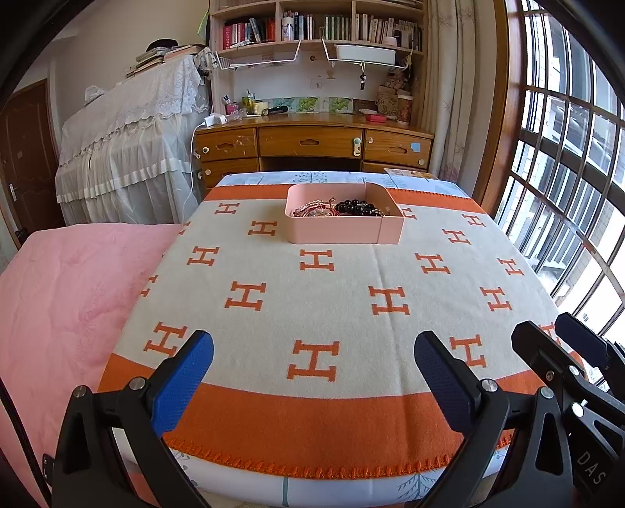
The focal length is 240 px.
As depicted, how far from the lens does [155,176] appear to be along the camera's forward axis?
1.040 metres

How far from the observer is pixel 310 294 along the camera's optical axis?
28.8cm

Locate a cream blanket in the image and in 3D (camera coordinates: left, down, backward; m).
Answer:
(335,281), at (-0.031, 0.021, -0.303)

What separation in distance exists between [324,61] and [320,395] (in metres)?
1.666

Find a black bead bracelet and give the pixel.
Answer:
(358, 208)

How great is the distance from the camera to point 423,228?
15.62 inches

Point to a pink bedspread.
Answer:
[66, 296]

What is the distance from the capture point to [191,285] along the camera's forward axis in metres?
0.298

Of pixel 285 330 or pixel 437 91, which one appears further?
pixel 437 91

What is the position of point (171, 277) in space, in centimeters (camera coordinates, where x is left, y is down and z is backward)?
(20.4, 1.8, -31.0)

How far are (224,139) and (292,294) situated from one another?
3.474 feet

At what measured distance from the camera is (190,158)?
110.7 cm

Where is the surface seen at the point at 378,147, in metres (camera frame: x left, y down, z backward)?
(-0.311, -0.547, -0.989)

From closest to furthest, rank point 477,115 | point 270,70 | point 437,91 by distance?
1. point 477,115
2. point 437,91
3. point 270,70

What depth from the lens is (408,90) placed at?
1.085 metres

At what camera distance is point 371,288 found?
293 millimetres

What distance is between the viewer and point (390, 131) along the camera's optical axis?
927 millimetres

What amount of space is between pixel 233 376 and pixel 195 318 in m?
0.092

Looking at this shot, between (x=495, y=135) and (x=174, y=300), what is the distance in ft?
3.646

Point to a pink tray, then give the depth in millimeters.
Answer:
(335, 233), 350 millimeters

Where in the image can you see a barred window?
(566, 164)

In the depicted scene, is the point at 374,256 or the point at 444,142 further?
the point at 444,142
